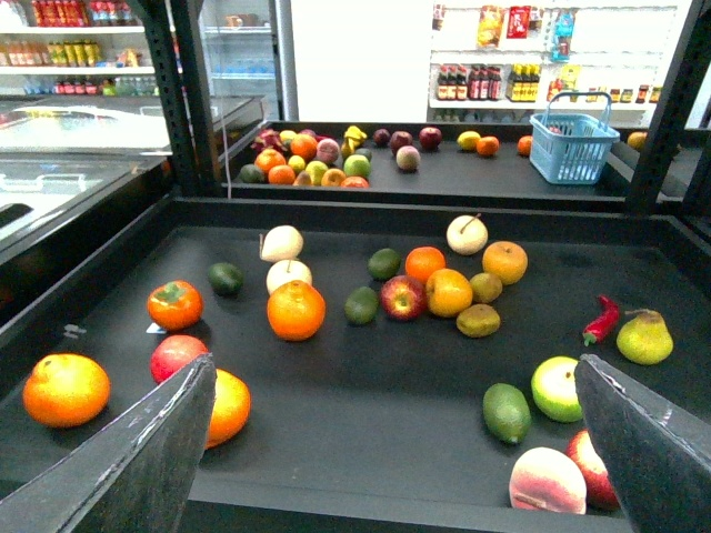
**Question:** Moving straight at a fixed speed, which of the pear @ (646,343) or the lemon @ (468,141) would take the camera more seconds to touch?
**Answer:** The lemon

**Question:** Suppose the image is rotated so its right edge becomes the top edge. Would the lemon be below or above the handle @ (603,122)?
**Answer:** Below

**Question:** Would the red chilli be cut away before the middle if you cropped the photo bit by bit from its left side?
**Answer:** No

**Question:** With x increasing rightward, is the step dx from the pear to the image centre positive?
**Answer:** No

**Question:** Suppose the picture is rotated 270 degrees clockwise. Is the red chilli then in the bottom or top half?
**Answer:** Top

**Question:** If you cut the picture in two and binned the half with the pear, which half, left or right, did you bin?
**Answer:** Right

